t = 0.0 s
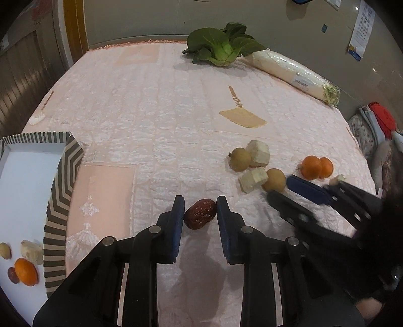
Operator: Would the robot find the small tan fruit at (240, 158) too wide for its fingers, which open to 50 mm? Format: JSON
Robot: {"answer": false}
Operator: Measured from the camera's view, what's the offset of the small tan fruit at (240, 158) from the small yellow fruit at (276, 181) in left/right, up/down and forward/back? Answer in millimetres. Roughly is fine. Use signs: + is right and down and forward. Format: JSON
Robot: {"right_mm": -40, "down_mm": -25, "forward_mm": 8}
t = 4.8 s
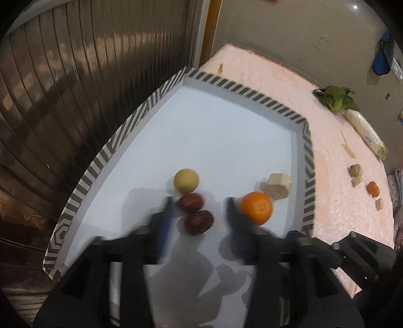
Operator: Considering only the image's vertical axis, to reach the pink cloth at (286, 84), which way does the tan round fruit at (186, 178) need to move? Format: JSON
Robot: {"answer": "up"}
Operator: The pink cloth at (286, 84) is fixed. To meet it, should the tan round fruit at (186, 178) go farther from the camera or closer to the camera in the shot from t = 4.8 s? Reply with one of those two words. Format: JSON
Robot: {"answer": "farther"}
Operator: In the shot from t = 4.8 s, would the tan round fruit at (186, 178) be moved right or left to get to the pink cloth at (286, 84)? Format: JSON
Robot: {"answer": "right"}
